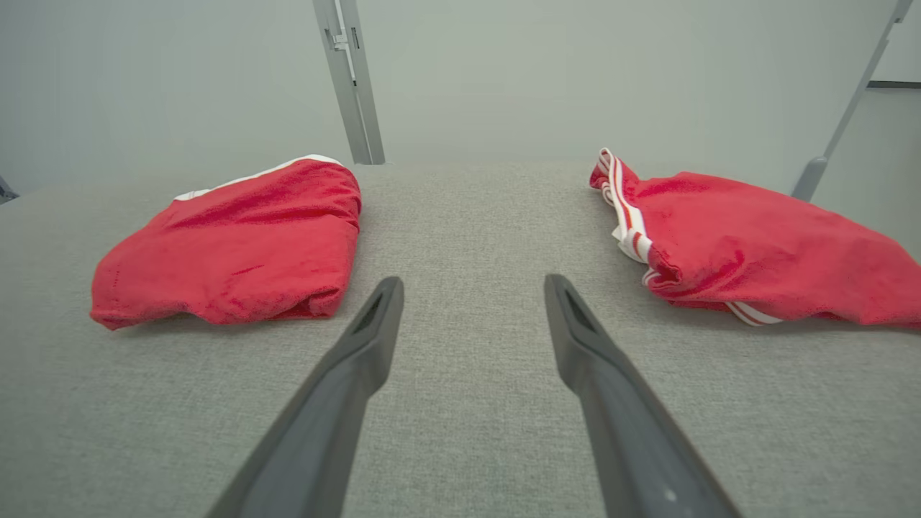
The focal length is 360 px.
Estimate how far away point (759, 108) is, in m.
0.674
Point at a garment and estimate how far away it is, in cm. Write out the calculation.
Position in the image: (241, 256)
Edge pixels: (111, 250), (357, 233)
Size in the image = √((357 - 111)² + (250 - 233)²) = 247 px
Actual size ≈ 16.9 cm
Depth = focal length · actual size / size in the image = 360 · 16.9 / 247 = 24.6 cm
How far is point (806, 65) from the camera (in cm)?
62.2
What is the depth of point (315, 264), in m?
0.234
